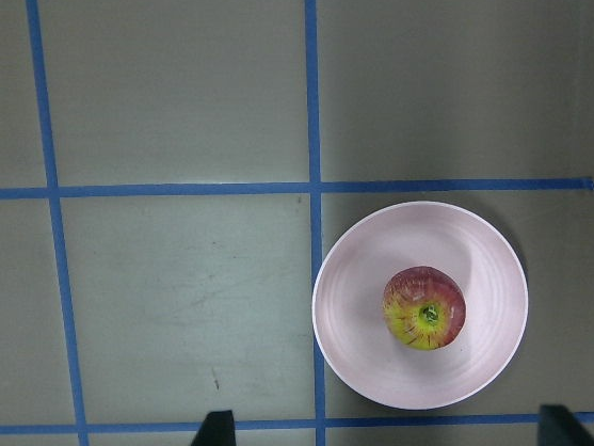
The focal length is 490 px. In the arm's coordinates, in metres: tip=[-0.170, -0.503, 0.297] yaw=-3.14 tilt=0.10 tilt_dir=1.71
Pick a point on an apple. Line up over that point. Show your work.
Apple: at (424, 309)
Going straight down, the gripper lands at: (353, 240)
Offset right in the image ≈ 0.058 m
Offset up in the image ≈ -0.048 m
Image right, in the arm's axes = (cos(yaw), sin(yaw)) = (cos(-3.14), sin(-3.14)) = (-1.000, -0.002)
Image up, in the arm's axes = (-sin(yaw), cos(yaw)) = (0.002, -1.000)
Move = offset right * image right + offset up * image up = 0.058 * (-1.000, -0.002) + (-0.048) * (0.002, -1.000) = (-0.058, 0.048) m
Goal = tip + move = (-0.170, -0.503) + (-0.058, 0.048) = (-0.228, -0.455) m
Distance to move = sqrt((-0.058)^2 + 0.048^2) = 0.075 m
Lined up before the move (within 0.02 m)? 0.075 >= 0.02, so no
